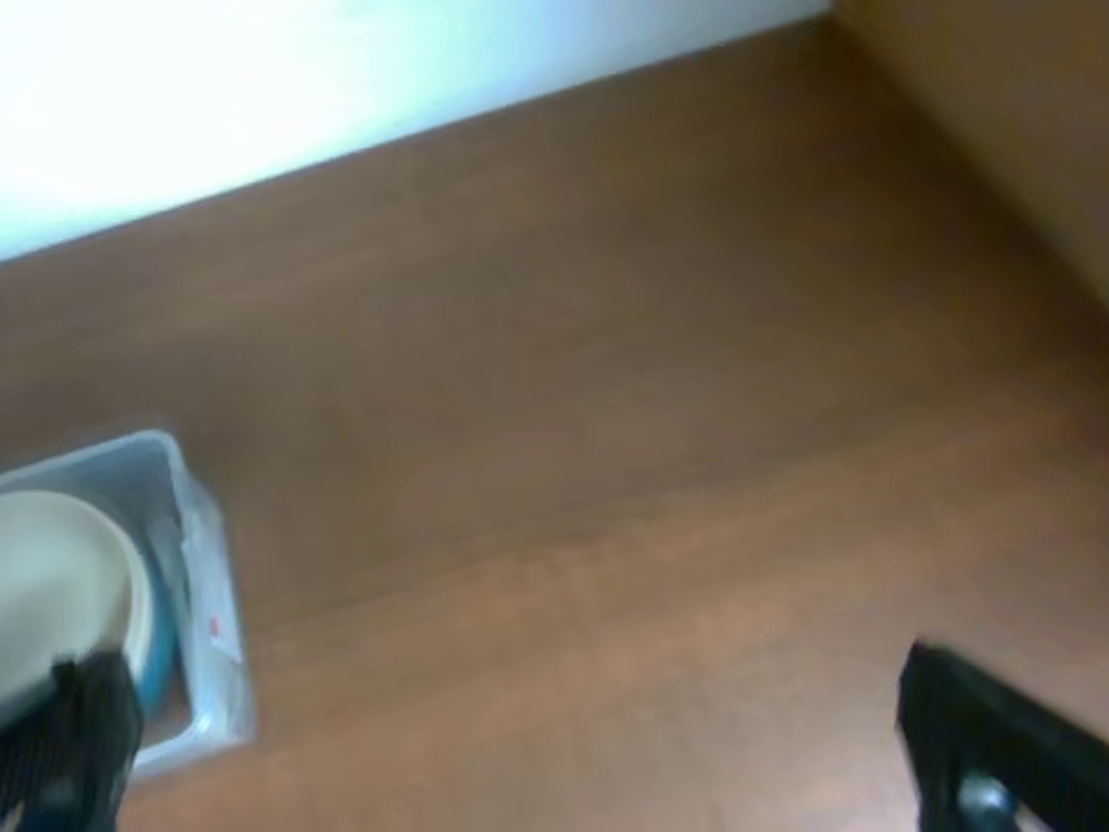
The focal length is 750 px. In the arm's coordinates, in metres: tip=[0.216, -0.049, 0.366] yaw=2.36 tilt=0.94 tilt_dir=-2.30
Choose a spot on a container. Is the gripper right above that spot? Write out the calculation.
Container: at (123, 472)
Spot straight below the gripper: (549, 802)
Gap right in the picture ≈ -0.256 m
Gap up in the picture ≈ 0.176 m
Picture right, in the arm's axes = (cos(yaw), sin(yaw)) = (cos(2.36), sin(2.36)) = (-0.710, 0.704)
Picture up, in the arm's axes = (-sin(yaw), cos(yaw)) = (-0.704, -0.710)
Move = gap right × picture right + gap up × picture up = -0.256 × (-0.710, 0.704) + 0.176 × (-0.704, -0.710) = (0.058, -0.305) m
Target = tip + move = (0.216, -0.049) + (0.058, -0.305) = (0.274, -0.354) m
Distance to move = √(0.058² + (-0.305)²) = 0.310 m
Lined up (within 0.02 m)? 0.310 ≥ 0.02, so no
